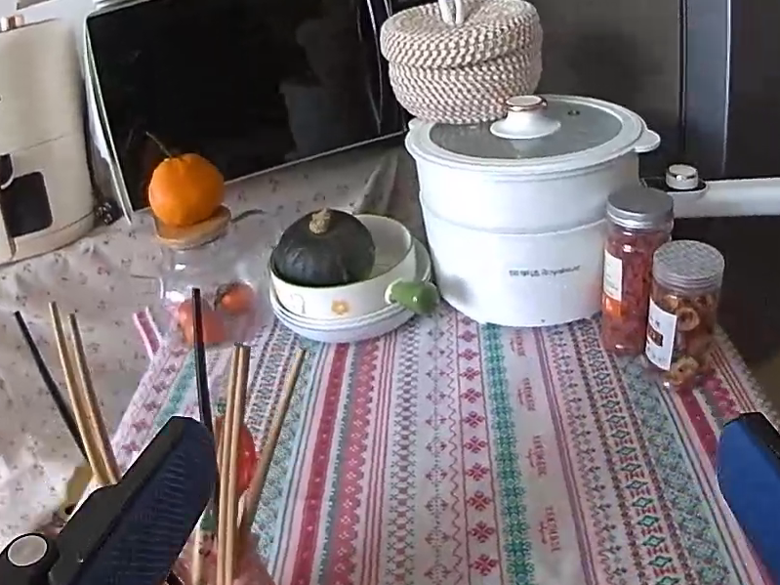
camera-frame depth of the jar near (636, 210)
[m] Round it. 0.48m
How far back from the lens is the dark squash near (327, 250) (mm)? 564mm
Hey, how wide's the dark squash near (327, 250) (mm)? 100mm
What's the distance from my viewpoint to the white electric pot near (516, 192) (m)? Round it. 0.50m
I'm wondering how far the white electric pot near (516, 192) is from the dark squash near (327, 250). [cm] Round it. 19cm
